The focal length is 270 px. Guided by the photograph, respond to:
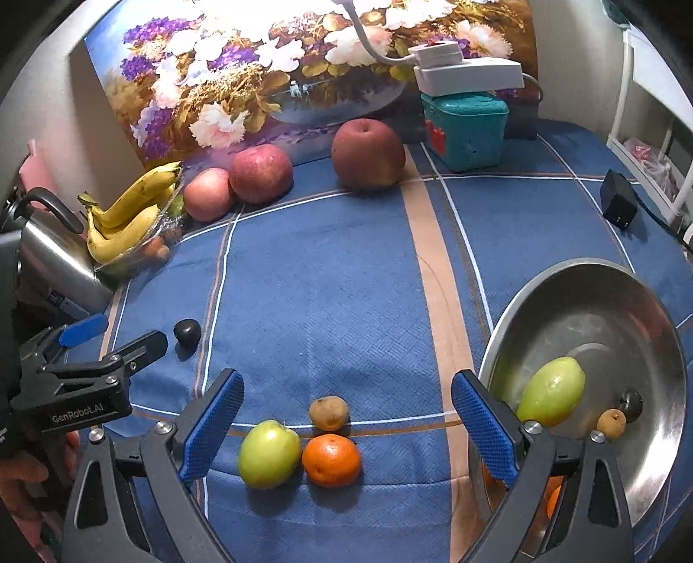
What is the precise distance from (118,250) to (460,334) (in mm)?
406

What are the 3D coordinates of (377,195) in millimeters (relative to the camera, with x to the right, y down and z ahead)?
(32, -104, 256)

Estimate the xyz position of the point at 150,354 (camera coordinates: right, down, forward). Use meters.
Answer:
(-0.120, 0.035, 0.130)

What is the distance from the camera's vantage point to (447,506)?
4.81 inches

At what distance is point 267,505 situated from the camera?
0.477ft

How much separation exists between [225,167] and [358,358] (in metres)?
0.317

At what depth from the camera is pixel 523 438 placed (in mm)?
61

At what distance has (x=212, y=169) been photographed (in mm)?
282

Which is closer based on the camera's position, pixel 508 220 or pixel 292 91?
pixel 508 220

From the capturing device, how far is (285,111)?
0.262 metres

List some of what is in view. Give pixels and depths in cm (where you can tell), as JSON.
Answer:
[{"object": "small brown kiwi", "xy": [329, 412], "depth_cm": 15.4}, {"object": "orange tangerine", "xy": [331, 460], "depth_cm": 13.1}, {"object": "flower painting", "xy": [260, 78], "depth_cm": 22.3}, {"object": "green mango-like fruit", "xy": [552, 392], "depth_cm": 11.4}, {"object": "blue checked cloth", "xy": [347, 282], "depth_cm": 21.6}, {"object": "steel kettle", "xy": [61, 264]}]

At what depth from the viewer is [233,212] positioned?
309mm

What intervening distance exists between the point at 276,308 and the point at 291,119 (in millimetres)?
237

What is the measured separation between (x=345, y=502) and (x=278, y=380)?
104mm

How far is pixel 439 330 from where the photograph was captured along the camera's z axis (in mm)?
179

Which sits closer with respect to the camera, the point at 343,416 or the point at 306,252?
the point at 343,416

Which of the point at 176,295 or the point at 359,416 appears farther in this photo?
the point at 176,295

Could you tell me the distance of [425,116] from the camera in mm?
241
